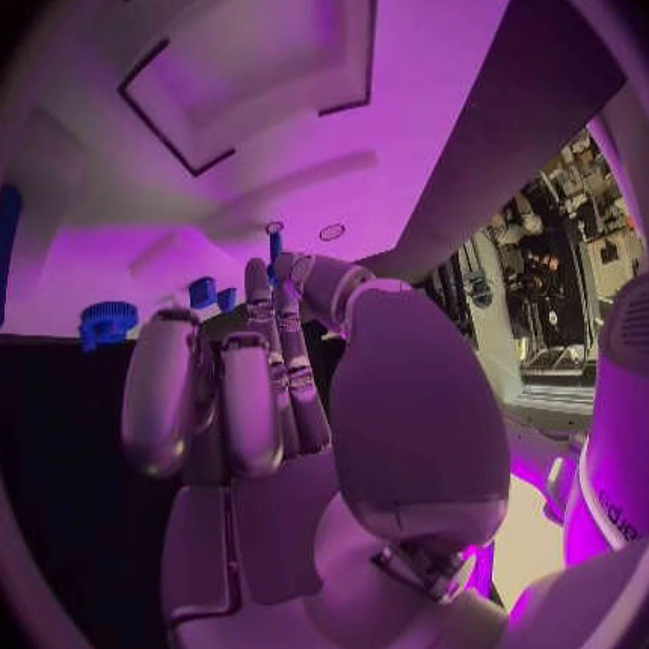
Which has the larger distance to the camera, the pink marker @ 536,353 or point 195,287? no pink marker in this image
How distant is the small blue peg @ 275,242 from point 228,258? 4.8 centimeters
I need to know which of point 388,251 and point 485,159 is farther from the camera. point 388,251
